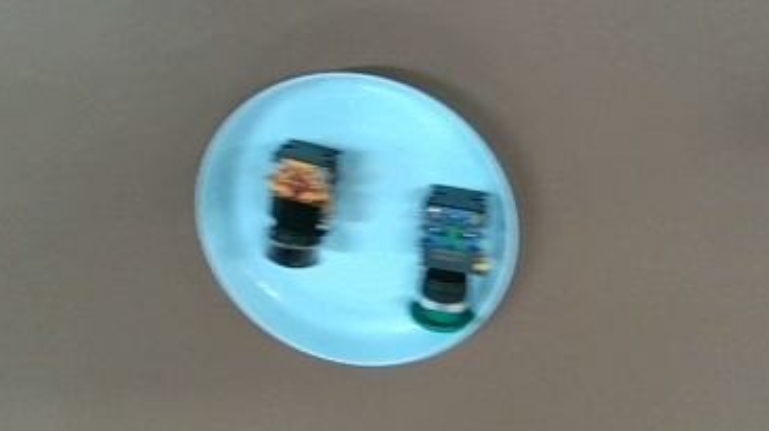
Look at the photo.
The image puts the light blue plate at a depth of 499 millimeters.
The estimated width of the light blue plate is 185 millimeters.
